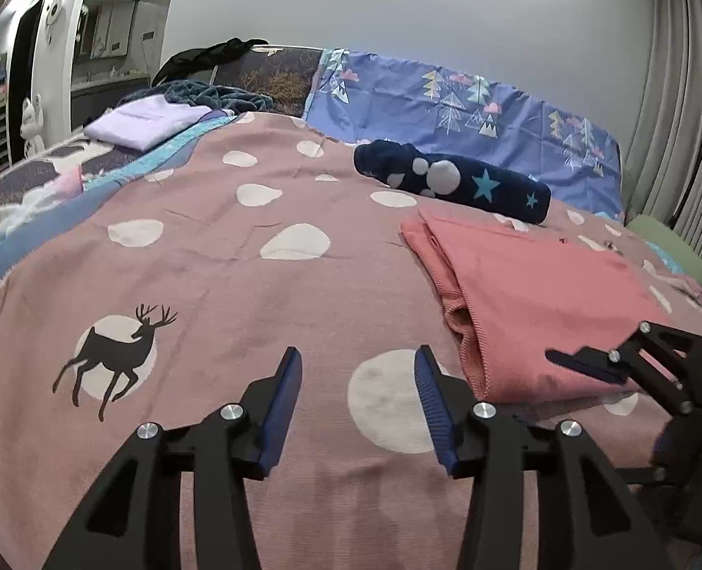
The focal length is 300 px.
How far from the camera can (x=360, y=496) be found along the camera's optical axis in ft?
0.372

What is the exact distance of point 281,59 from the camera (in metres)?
0.960

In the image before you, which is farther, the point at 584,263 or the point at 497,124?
the point at 497,124

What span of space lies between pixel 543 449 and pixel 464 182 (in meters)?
0.486

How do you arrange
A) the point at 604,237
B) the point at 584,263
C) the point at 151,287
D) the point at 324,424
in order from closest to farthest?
the point at 324,424 < the point at 151,287 < the point at 584,263 < the point at 604,237

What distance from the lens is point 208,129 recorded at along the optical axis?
1.738 ft

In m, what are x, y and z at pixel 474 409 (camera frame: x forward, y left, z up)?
(0.076, -0.035, -0.036)

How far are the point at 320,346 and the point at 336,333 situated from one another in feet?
0.048

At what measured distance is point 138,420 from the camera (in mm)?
124

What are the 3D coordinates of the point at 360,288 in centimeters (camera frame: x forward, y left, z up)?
(23.4, -0.7, -0.3)

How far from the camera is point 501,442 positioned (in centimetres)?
6.2

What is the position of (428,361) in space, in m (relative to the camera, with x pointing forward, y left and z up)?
(0.106, -0.028, -0.028)

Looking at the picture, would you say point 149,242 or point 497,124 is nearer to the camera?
point 149,242

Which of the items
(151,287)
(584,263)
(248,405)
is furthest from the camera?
(584,263)

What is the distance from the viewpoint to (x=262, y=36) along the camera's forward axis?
102.5 cm

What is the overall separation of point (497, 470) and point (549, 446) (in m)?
0.025

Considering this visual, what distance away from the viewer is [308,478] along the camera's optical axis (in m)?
0.118

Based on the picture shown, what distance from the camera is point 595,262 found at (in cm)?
33.6

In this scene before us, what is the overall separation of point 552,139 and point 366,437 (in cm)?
137.7

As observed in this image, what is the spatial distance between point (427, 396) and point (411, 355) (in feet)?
0.289

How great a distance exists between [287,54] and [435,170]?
3.258ft

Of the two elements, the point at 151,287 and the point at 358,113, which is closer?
the point at 151,287

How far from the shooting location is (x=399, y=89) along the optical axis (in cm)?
97.3
